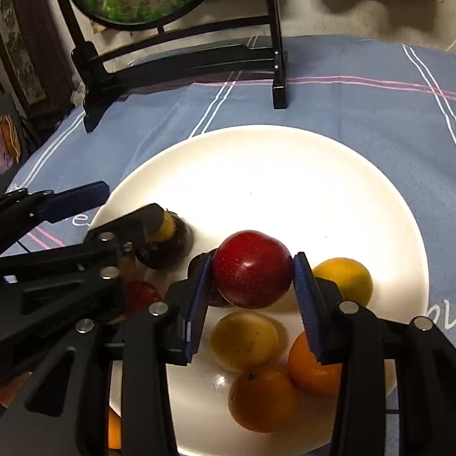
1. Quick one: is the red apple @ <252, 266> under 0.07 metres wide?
Yes
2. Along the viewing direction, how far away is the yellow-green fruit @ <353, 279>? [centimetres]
12.3
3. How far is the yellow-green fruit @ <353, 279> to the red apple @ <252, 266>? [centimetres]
6.0
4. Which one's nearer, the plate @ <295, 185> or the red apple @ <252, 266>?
red apple
